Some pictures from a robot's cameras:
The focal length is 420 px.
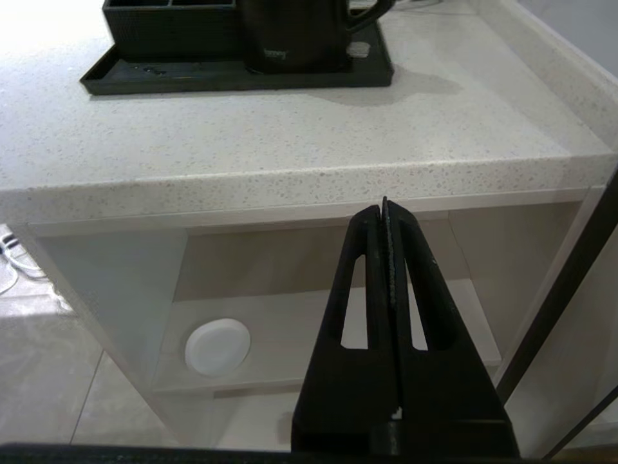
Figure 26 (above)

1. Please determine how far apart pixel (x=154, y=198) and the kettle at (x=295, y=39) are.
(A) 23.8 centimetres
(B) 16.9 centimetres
(A) 23.8 centimetres
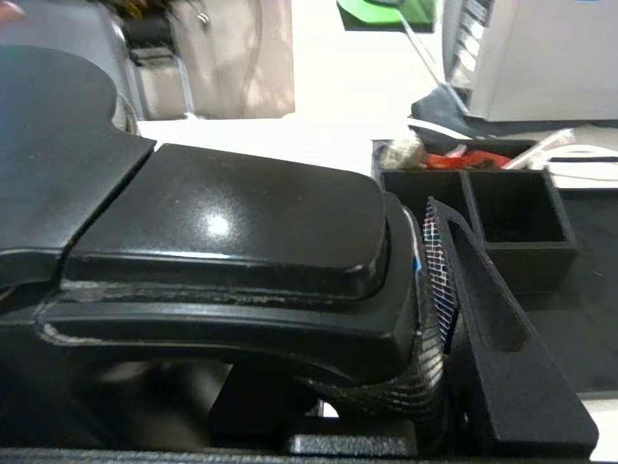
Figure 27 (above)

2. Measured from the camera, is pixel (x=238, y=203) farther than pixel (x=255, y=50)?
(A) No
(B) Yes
(A) No
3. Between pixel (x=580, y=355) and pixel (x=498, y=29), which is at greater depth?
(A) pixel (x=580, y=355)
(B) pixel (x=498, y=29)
(B) pixel (x=498, y=29)
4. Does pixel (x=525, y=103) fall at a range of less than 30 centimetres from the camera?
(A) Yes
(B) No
(B) No
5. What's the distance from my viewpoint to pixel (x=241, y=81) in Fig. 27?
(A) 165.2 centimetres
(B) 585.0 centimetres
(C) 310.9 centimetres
(A) 165.2 centimetres
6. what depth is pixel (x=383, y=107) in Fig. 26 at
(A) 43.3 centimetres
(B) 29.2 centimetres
(A) 43.3 centimetres
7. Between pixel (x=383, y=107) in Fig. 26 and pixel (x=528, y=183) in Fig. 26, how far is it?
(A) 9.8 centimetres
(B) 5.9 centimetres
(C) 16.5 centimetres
(C) 16.5 centimetres
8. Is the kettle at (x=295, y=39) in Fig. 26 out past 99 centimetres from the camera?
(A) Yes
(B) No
(B) No
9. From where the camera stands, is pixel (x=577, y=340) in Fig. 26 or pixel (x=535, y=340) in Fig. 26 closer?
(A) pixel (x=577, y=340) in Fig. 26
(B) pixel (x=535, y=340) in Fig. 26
(A) pixel (x=577, y=340) in Fig. 26
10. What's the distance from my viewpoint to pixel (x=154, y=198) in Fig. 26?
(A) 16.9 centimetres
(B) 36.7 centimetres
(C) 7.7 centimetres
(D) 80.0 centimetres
(B) 36.7 centimetres
